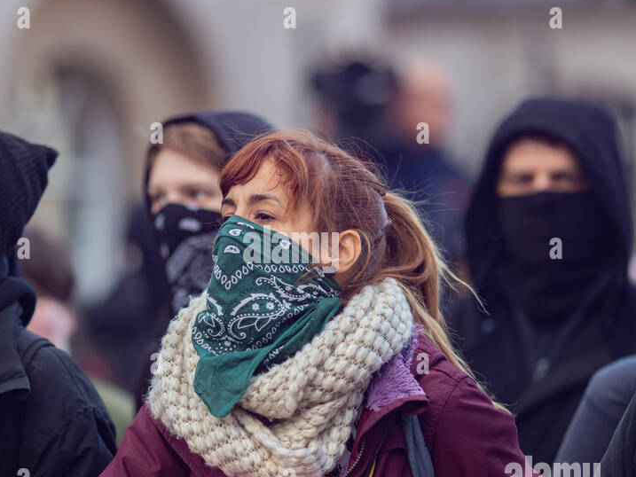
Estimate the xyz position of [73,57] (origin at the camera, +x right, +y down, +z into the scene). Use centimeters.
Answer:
(-254, -188, 2999)

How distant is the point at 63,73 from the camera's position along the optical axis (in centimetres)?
3031

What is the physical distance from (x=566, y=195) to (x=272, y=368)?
318 centimetres

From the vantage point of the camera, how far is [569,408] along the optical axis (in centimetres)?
859

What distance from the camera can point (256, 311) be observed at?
20.6 feet

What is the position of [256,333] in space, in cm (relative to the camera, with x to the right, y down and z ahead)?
(-13, 21, 625)

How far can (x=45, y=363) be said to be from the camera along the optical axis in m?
7.35

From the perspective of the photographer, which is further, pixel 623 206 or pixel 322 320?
pixel 623 206

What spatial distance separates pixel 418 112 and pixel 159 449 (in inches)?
404

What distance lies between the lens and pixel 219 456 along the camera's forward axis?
625cm

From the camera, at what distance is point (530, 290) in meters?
9.30

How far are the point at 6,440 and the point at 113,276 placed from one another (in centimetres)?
2379

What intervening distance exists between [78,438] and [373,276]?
984mm

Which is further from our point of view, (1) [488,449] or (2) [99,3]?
(2) [99,3]

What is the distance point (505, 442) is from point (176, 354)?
806mm

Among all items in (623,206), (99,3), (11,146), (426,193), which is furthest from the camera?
(99,3)

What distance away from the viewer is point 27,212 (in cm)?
790

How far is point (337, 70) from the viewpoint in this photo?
19557 mm

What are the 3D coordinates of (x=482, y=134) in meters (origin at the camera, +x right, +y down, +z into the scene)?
(3.19, -2.03, 56.39)

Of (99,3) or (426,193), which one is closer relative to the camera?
(426,193)

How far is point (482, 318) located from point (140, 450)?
112 inches

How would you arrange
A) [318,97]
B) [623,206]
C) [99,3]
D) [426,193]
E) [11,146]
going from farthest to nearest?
1. [99,3]
2. [318,97]
3. [426,193]
4. [623,206]
5. [11,146]

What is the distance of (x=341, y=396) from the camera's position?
6.25 m
